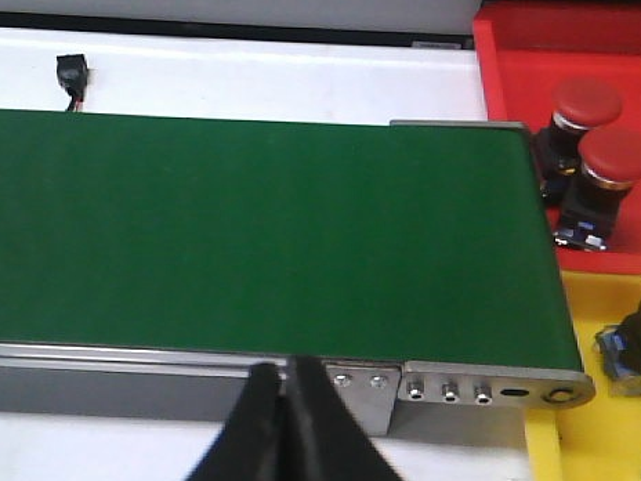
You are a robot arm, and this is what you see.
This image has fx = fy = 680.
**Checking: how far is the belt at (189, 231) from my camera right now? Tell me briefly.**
The belt at (189, 231) sits 33 cm from the camera.

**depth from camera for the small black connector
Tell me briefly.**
The camera is separated from the small black connector by 49 cm.

